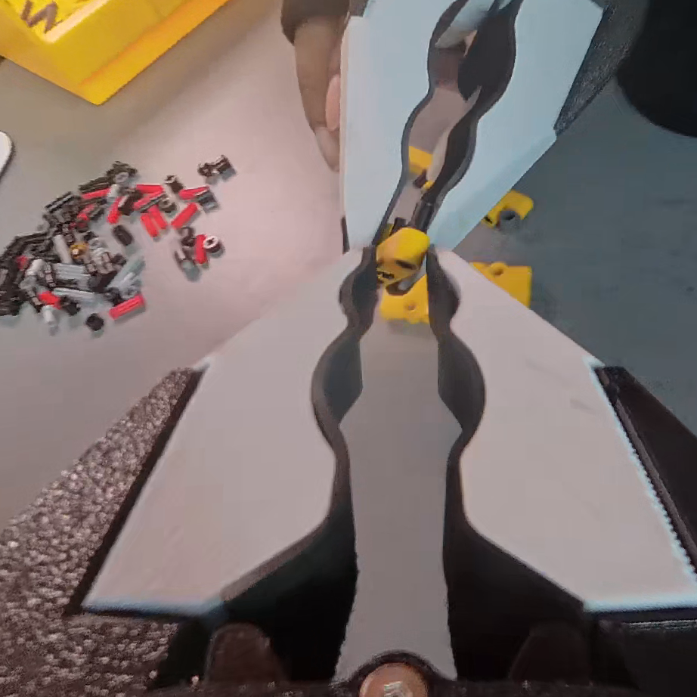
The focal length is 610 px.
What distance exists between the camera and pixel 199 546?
0.239 ft

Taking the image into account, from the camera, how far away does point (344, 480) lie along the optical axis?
0.079 metres

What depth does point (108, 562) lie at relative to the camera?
0.237 feet

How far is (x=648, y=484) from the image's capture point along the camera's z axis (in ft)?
0.244

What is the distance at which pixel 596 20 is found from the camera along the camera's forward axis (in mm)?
166

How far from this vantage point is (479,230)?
0.249 meters

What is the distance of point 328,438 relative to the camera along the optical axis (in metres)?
0.086
